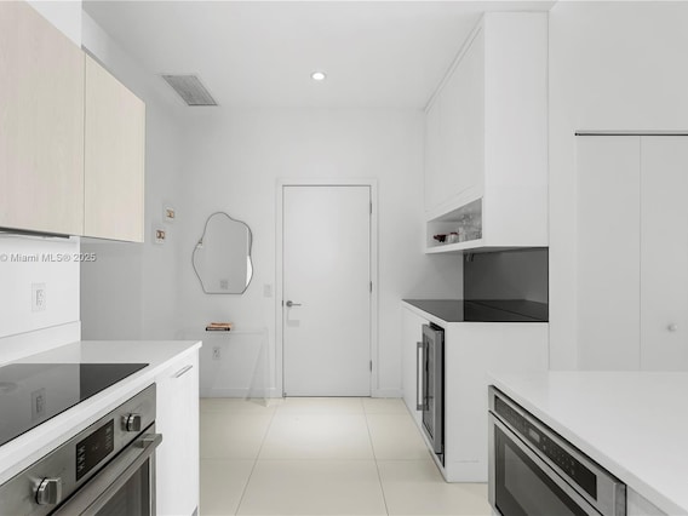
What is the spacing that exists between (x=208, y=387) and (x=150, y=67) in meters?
2.68

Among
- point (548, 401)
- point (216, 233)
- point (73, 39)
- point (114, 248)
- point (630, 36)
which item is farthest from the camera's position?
point (216, 233)

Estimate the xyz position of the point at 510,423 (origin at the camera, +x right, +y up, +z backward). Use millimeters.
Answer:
(452, -450, -1307)

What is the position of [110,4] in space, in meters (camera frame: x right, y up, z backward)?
(-1.25, 1.36, -2.50)

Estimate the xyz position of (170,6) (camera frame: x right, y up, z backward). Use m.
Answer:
(-0.94, 1.36, -2.53)

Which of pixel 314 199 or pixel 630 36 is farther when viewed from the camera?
pixel 314 199

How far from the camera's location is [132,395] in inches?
56.5

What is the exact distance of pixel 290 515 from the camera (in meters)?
2.29

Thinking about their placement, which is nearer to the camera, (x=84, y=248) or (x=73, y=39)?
(x=73, y=39)

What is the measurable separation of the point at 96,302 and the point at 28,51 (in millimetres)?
2416

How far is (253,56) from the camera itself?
3151 mm

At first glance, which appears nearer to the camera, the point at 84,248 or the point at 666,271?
the point at 666,271

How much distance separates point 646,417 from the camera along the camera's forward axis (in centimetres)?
109

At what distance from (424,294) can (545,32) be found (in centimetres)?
230

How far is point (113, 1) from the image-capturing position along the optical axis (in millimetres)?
2472

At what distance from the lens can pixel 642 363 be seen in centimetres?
272

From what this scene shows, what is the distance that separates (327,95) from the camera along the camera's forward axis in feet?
12.8

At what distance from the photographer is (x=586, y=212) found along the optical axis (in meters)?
2.70

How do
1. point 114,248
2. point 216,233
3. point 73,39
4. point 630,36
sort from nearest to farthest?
point 73,39 < point 630,36 < point 114,248 < point 216,233

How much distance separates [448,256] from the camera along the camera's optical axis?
428cm

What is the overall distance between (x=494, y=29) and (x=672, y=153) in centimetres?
122

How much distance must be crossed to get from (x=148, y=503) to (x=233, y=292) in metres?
2.78

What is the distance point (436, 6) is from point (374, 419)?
2.85 metres
